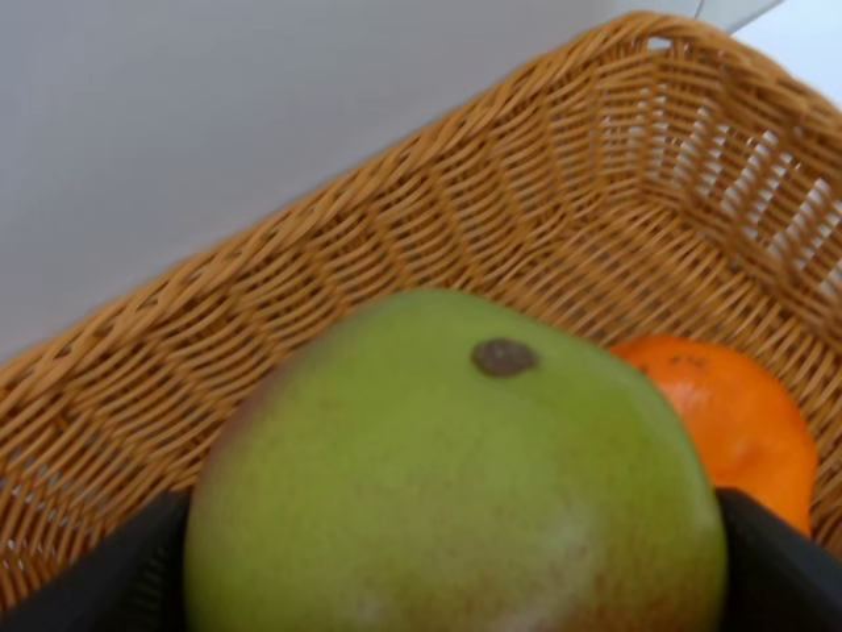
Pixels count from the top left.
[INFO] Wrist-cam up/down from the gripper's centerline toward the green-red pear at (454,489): Up
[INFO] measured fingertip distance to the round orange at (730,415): 10.3 centimetres
